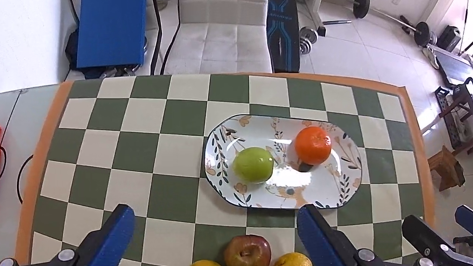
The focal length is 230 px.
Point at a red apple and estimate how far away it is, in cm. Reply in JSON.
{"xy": [247, 255], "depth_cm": 28.3}
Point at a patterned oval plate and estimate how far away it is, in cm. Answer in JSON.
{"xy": [328, 192], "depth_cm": 36.0}
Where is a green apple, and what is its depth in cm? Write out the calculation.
Position in the image: (253, 164)
Opposite edges: (236, 155), (271, 175)
Span in the image = √((271 - 236)² + (175 - 155)²) = 40 px
Real span ≈ 6.0 cm
Distance from the camera = focal length × real span / span in the image = 230 × 6.0 / 40 = 34.5 cm
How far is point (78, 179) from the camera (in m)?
0.383
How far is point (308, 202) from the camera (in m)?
0.346
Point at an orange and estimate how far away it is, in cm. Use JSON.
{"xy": [313, 145], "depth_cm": 34.8}
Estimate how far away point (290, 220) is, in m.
0.353
